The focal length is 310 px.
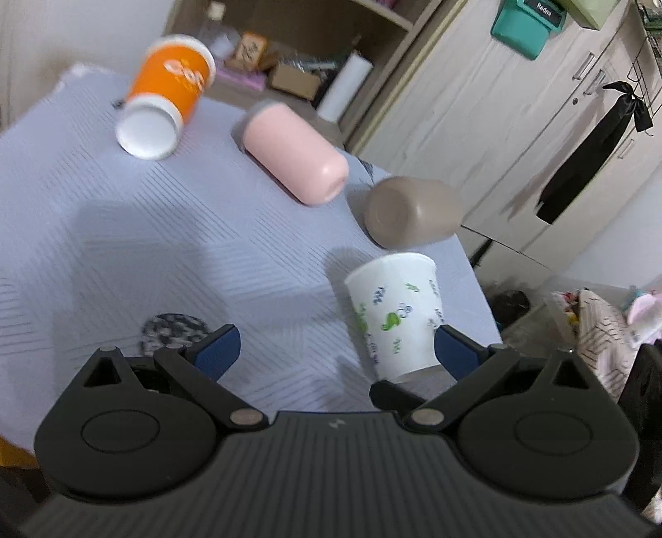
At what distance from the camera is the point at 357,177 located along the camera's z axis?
385mm

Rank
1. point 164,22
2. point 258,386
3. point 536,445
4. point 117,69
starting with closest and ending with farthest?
1. point 536,445
2. point 258,386
3. point 164,22
4. point 117,69

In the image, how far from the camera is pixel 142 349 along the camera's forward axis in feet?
0.450

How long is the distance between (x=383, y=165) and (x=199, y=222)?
0.533 metres

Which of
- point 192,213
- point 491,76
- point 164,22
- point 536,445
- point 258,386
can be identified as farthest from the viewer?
point 164,22

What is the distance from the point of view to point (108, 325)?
13.2cm

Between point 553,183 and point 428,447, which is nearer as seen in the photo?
point 428,447

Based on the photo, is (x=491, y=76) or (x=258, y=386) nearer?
(x=258, y=386)

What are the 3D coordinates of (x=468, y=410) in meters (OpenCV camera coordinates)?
(0.031, 0.036, 0.061)

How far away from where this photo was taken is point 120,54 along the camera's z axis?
2.158ft

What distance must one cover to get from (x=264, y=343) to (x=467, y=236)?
83.0 cm

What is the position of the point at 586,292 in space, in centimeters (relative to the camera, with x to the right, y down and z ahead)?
(55.6, 8.2, 51.0)

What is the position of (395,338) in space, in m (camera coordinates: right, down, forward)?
(0.038, 0.052, 0.186)

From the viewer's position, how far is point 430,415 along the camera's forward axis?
0.060m

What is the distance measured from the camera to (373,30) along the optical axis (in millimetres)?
649

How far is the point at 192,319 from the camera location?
16.5 centimetres

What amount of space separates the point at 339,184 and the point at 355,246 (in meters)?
0.060

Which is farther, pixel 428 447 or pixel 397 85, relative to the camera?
pixel 397 85

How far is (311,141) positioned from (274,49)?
0.665 meters

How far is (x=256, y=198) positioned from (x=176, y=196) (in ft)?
0.236

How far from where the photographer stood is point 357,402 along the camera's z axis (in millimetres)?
185

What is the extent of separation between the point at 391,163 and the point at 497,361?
637 mm

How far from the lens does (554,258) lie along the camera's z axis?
103.8 centimetres
